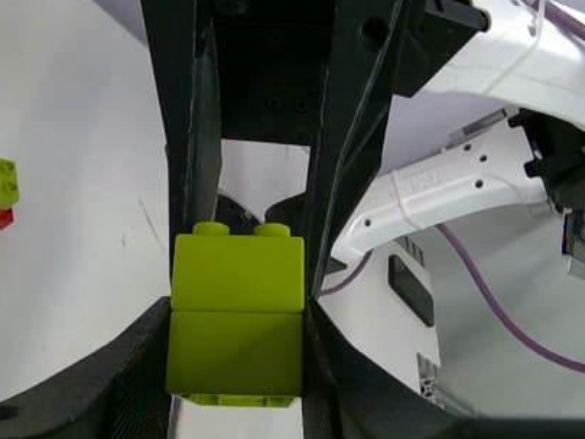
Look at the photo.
Q: distance camera the spot at pixel [213, 413]
1. 108.1 centimeters 2. 54.0 centimeters
A: 2
Q: Find the distance between the spot at pixel [471, 345] and the camera.
1. 152.6 centimeters 2. 76.2 centimeters
A: 1
Q: Determine whether the spot at pixel [581, 178] is positioned farther from the camera than the spot at pixel [539, 250].
1. No 2. Yes
A: 1
